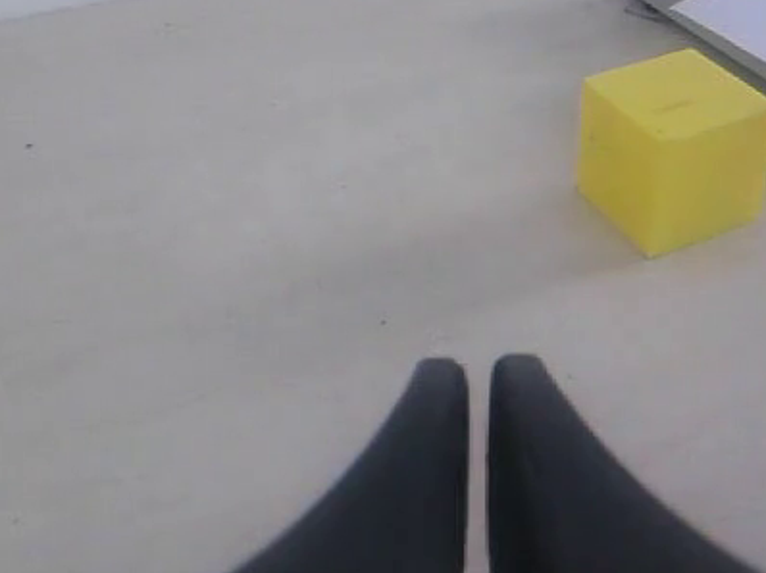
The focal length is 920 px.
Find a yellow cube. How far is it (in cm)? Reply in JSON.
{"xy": [674, 135], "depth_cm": 36.9}
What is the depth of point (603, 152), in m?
0.406
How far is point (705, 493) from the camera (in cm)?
30.8
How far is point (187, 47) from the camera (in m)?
0.561
